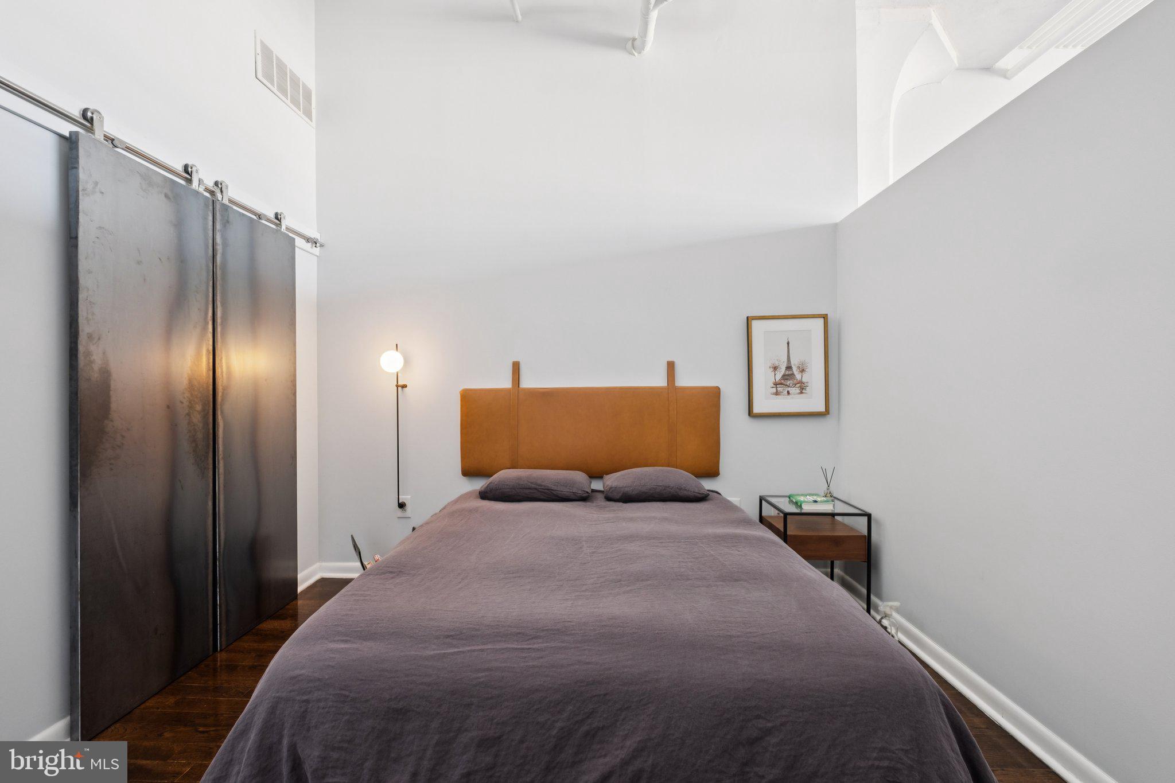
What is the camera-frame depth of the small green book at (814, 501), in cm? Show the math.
Edge pixels: (788, 501), (834, 501)
Real size parallel to the image plane ≈ 26.5 cm
Size in pixels = 834 − 788 = 46 px
Focal length ≈ 490 px
Depth = focal length × real size / size in pixels = 490 × 26.5 / 46 = 282.3 cm
